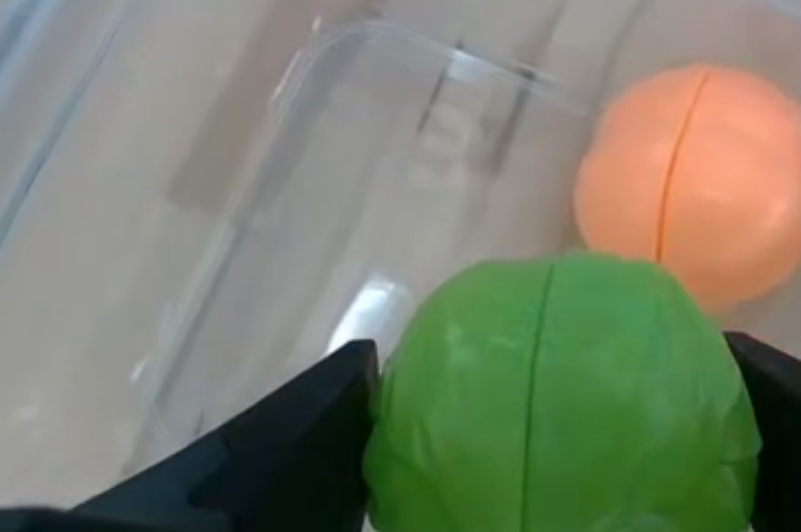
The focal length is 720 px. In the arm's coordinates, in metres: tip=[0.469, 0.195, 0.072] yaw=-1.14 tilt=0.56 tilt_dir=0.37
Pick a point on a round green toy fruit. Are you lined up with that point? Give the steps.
Round green toy fruit: at (560, 437)
Spot straight below the gripper: (543, 369)
Gap right in the image ≈ -0.003 m
Gap up in the image ≈ -0.009 m
Image right, in the arm's axes = (cos(yaw), sin(yaw)) = (cos(-1.14), sin(-1.14)) = (0.418, -0.909)
Image up, in the arm's axes = (-sin(yaw), cos(yaw)) = (0.909, 0.418)
Move = gap right × image right + gap up × image up = -0.003 × (0.418, -0.909) + (-0.009) × (0.909, 0.418) = (-0.009, -0.001) m
Goal = tip + move = (0.469, 0.195) + (-0.009, -0.001) = (0.460, 0.194) m
Length of the move = √((-0.009)² + (-0.001)²) = 0.009 m
Lined up (within 0.02 m)? 0.009 < 0.02, so yes
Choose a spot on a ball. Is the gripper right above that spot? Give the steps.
Ball: at (424, 437)
Spot straight below the gripper: (543, 369)
Gap right in the image ≈ -0.017 m
Gap up in the image ≈ -0.009 m
Image right, in the arm's axes = (cos(yaw), sin(yaw)) = (cos(-1.14), sin(-1.14)) = (0.418, -0.909)
Image up, in the arm's axes = (-sin(yaw), cos(yaw)) = (0.909, 0.418)
Move = gap right × image right + gap up × image up = -0.017 × (0.418, -0.909) + (-0.009) × (0.909, 0.418) = (-0.015, 0.012) m
Goal = tip + move = (0.469, 0.195) + (-0.015, 0.012) = (0.454, 0.207) m
Length of the move = √((-0.015)² + 0.012²) = 0.019 m
Lined up (within 0.02 m)? 0.019 < 0.02, so yes
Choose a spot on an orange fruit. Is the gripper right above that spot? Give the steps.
Orange fruit: at (700, 182)
Spot straight below the gripper: (543, 369)
Gap right in the image ≈ 0.032 m
Gap up in the image ≈ 0.035 m
Image right, in the arm's axes = (cos(yaw), sin(yaw)) = (cos(-1.14), sin(-1.14)) = (0.418, -0.909)
Image up, in the arm's axes = (-sin(yaw), cos(yaw)) = (0.909, 0.418)
Move = gap right × image right + gap up × image up = 0.032 × (0.418, -0.909) + 0.035 × (0.909, 0.418) = (0.045, -0.014) m
Goal = tip + move = (0.469, 0.195) + (0.045, -0.014) = (0.514, 0.181) m
Length of the move = √(0.045² + (-0.014)²) = 0.047 m
Lined up (within 0.02 m)? 0.047 ≥ 0.02, so no
